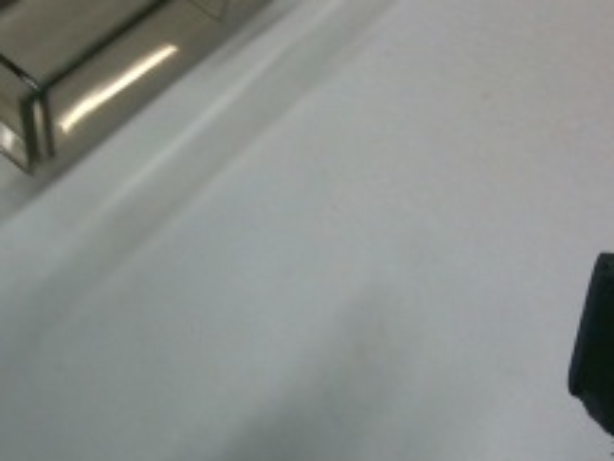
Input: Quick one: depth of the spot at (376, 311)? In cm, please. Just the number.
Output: 18.2
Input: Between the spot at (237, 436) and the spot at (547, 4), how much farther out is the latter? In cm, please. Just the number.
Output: 12.3
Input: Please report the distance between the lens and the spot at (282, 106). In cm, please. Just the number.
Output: 21.7
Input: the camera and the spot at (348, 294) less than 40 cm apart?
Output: yep
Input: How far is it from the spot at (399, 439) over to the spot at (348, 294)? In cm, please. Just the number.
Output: 4.2
